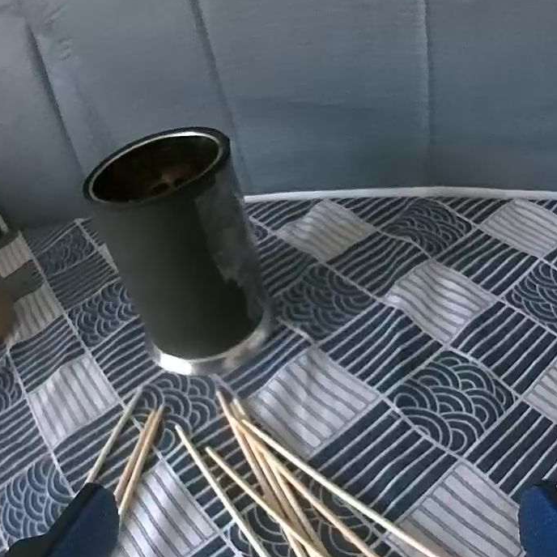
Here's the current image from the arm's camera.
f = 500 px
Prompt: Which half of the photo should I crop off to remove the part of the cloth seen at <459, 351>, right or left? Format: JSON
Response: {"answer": "right"}

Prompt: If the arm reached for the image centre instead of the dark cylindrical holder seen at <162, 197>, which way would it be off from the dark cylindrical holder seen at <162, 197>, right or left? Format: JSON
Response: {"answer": "right"}

